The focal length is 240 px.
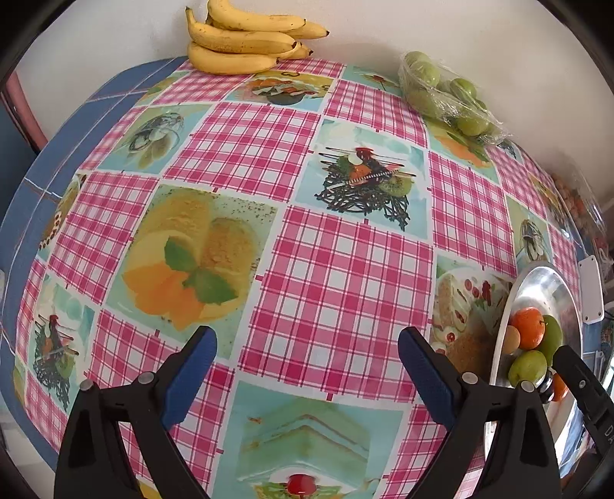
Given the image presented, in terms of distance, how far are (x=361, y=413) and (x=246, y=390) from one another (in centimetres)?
7.6

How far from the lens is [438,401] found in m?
0.07

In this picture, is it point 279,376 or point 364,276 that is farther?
point 364,276

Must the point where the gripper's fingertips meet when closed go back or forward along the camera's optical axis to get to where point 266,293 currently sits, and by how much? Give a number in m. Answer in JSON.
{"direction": "forward", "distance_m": 0.023}

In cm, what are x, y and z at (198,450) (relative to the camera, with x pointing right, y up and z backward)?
(-7.2, -12.5, -10.9)

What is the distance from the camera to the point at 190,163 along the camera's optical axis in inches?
7.33

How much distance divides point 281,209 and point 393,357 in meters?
0.14

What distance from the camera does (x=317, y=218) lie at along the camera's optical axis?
6.93 inches

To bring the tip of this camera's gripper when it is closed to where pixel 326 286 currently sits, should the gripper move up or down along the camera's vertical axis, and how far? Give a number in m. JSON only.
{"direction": "up", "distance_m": 0.019}

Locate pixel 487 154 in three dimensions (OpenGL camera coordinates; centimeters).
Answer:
(26.8, 16.1, -24.2)

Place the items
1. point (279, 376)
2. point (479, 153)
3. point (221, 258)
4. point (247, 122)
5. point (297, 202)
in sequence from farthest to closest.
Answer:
point (479, 153), point (247, 122), point (297, 202), point (221, 258), point (279, 376)

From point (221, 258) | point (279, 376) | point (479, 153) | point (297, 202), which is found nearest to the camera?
point (279, 376)

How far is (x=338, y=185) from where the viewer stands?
189 millimetres

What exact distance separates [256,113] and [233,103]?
4.0cm

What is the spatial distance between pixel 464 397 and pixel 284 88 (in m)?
0.33

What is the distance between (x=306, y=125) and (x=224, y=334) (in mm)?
207

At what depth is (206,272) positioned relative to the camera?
0.15 m

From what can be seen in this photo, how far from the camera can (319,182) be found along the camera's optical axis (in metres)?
0.19

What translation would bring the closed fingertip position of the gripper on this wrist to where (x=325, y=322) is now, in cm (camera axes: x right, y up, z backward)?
(1.3, -0.4, -2.0)

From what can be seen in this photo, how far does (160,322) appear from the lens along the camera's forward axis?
138 millimetres

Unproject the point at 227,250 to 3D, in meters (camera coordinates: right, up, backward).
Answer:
(-0.056, 0.010, -0.161)

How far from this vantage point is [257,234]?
167mm

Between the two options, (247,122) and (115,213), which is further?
(247,122)

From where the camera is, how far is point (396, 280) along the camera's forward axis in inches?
6.47

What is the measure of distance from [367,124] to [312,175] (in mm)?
105

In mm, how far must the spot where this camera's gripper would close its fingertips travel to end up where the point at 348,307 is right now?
38
